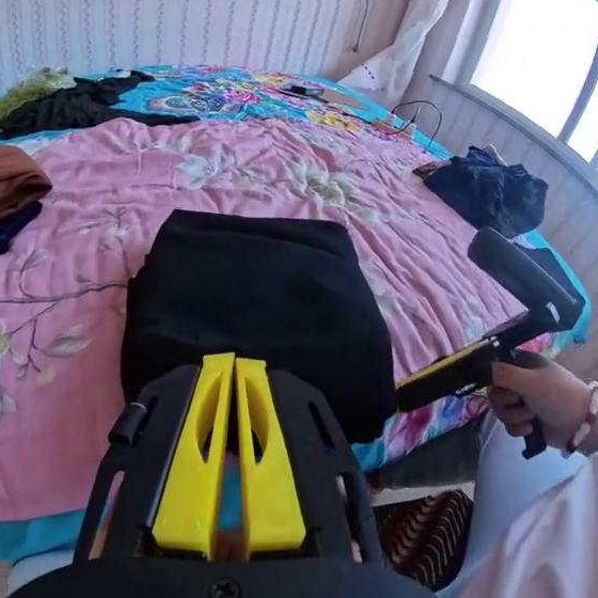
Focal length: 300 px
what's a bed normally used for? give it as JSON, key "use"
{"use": "sleeping or resting"}
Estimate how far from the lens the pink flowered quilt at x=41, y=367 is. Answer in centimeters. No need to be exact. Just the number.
23
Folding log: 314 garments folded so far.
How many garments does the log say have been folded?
The log says 314 garments have been folded so far.
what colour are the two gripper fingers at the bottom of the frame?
bright yellow
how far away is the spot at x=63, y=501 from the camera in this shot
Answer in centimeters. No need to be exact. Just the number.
17
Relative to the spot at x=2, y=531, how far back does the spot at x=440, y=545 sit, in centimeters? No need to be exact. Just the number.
16
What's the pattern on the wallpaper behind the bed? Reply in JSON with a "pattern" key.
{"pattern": "vertical stripes"}
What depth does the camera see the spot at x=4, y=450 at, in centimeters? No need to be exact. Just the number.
16
